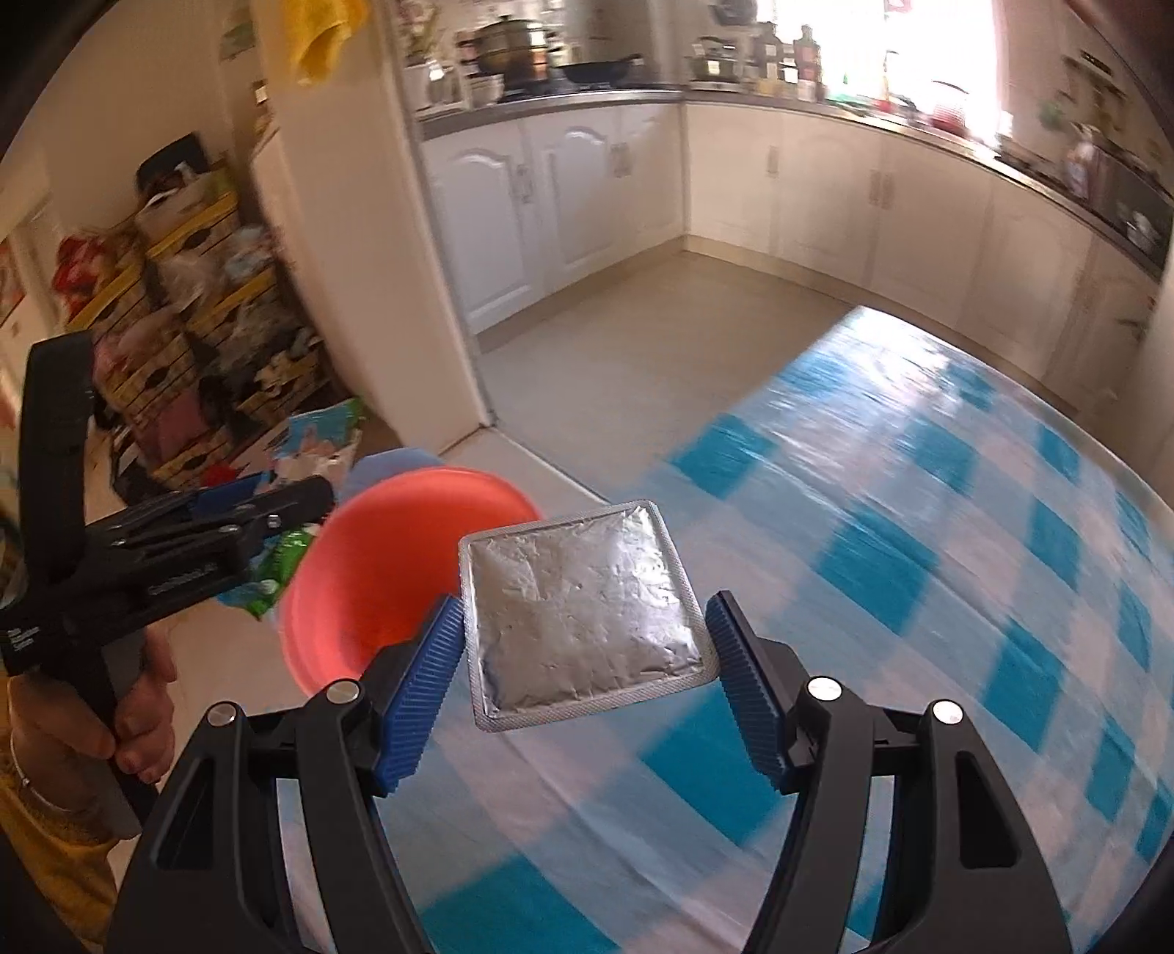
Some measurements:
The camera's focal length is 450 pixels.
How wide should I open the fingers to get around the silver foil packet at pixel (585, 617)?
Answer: 0.061 m
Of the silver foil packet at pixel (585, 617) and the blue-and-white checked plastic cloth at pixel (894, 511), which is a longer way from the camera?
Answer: the blue-and-white checked plastic cloth
